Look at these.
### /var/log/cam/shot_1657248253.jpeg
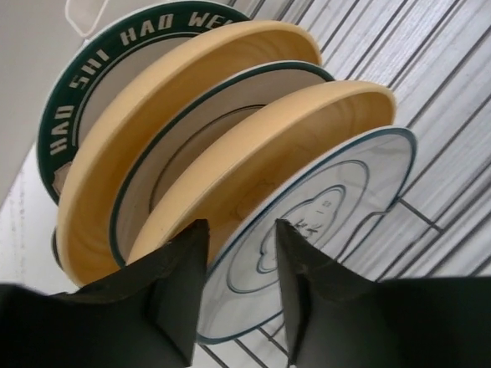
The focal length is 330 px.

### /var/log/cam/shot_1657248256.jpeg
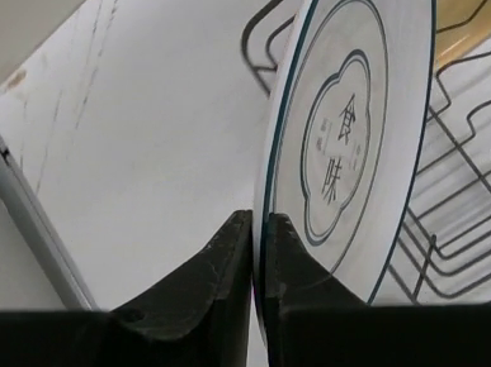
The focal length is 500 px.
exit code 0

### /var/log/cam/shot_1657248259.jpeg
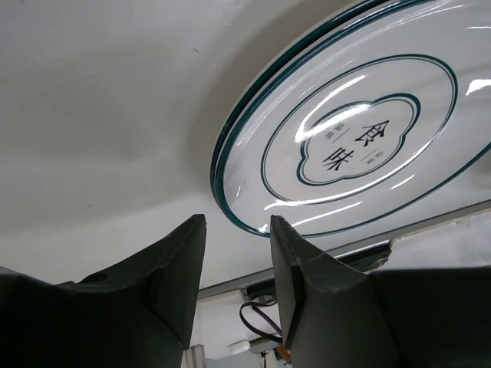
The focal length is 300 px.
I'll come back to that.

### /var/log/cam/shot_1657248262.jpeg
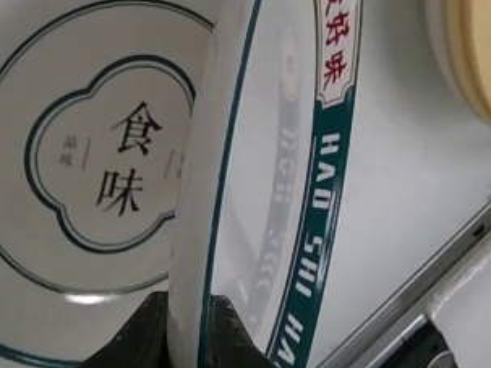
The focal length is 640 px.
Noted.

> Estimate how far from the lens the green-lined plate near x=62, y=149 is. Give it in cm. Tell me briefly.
It's about 23.2 cm away.
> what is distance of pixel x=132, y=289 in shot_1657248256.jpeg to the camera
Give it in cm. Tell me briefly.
The depth is 53.6 cm.
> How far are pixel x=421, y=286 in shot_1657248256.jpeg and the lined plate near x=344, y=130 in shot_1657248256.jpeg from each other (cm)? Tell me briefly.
Around 28.1 cm, point to point.
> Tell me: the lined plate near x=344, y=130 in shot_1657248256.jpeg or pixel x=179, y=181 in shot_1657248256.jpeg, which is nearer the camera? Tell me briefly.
The lined plate near x=344, y=130 in shot_1657248256.jpeg is the nearer one.
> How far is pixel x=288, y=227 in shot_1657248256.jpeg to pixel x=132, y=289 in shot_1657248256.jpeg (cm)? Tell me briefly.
Around 44.2 cm, point to point.
